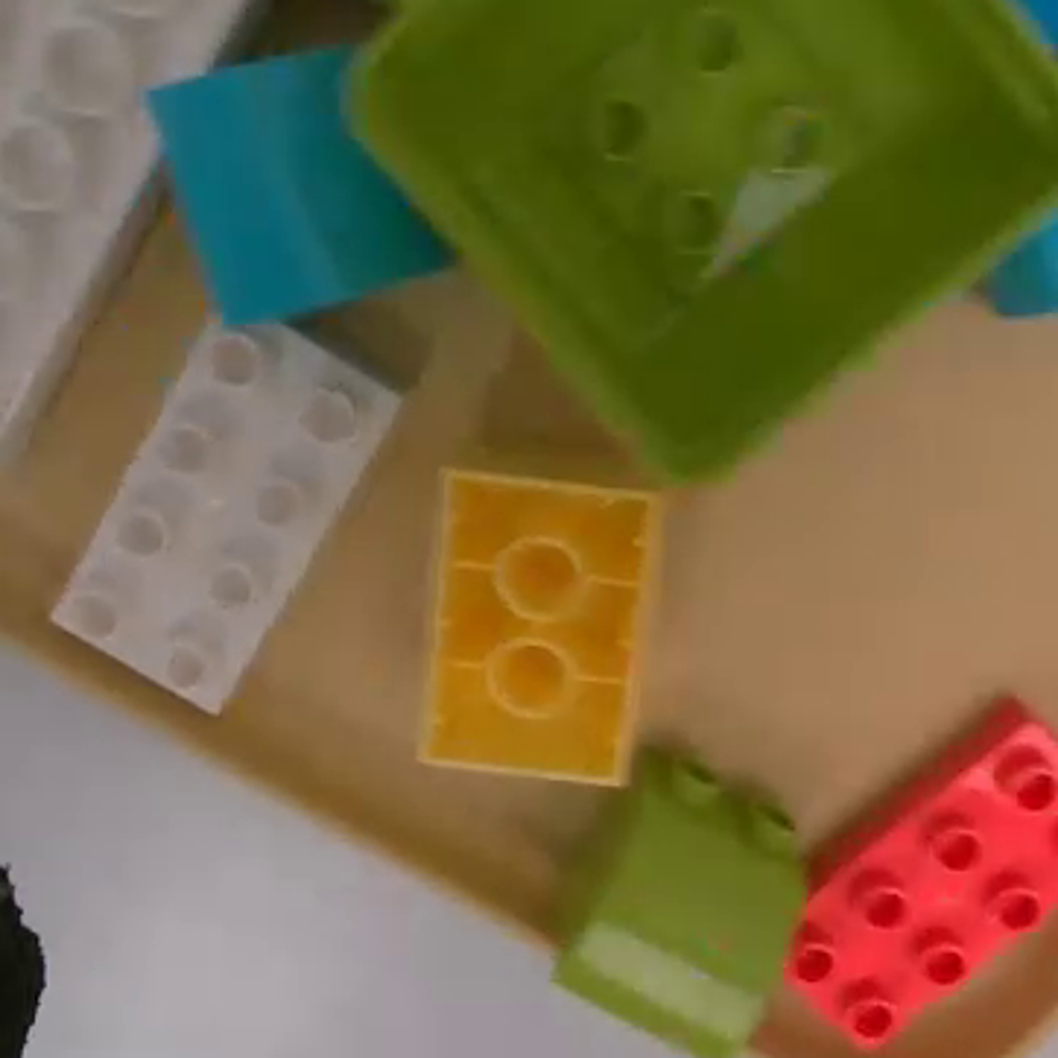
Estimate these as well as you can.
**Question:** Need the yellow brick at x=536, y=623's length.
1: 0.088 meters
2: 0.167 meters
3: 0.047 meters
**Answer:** 3: 0.047 meters

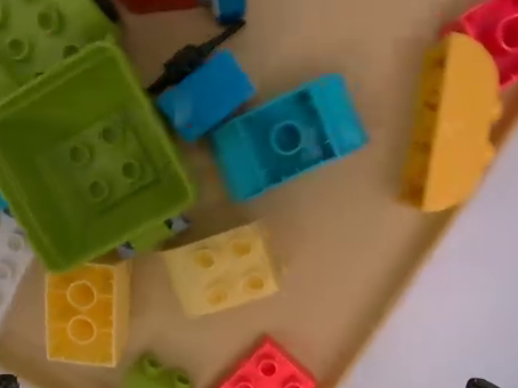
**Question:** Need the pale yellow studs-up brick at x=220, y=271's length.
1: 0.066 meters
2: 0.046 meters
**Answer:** 2: 0.046 meters

